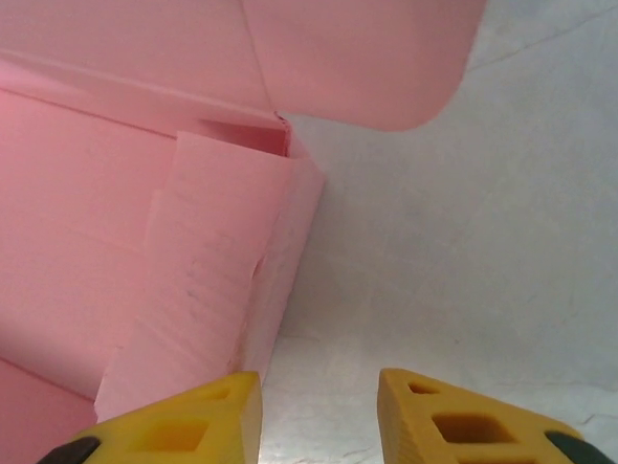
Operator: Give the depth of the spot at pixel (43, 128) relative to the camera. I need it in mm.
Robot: 138 millimetres
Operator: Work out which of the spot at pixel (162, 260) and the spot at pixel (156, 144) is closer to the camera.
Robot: The spot at pixel (162, 260)
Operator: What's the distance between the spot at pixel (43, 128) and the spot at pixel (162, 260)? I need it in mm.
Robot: 80 millimetres
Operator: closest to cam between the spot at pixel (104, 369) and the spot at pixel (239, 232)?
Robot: The spot at pixel (239, 232)
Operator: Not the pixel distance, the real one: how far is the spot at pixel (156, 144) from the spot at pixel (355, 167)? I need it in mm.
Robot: 63 millimetres
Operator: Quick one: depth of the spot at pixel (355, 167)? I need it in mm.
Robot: 126 millimetres
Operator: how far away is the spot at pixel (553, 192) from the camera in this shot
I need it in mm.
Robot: 113 millimetres
